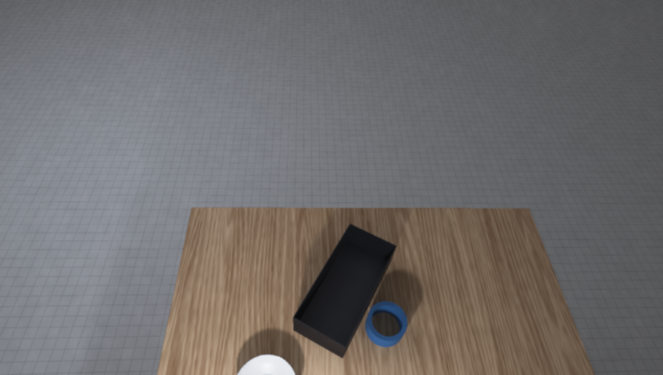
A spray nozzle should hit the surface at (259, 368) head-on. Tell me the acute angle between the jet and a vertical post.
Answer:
35 degrees.
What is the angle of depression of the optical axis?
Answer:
52 degrees.
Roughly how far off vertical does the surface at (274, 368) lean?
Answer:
56 degrees.
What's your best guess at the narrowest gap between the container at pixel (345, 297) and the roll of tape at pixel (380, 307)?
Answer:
9 mm.
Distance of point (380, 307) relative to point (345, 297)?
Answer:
99 mm.
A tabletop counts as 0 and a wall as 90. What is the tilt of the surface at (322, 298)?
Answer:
0 degrees.
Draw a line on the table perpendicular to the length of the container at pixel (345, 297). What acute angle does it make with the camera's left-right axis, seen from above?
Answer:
24 degrees.
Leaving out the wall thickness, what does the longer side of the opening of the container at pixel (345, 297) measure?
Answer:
291 mm.
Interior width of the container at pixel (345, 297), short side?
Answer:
134 mm.
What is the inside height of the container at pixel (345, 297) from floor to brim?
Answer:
88 mm.
